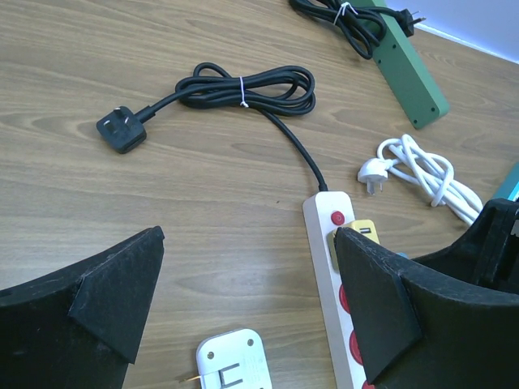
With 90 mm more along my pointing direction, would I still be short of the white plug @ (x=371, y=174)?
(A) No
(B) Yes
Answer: (B) Yes
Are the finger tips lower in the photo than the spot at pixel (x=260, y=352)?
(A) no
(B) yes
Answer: (A) no
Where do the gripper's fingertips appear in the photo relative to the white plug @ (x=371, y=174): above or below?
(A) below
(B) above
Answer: (A) below
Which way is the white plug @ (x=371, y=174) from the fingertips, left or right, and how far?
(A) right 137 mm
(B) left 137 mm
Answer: (A) right 137 mm
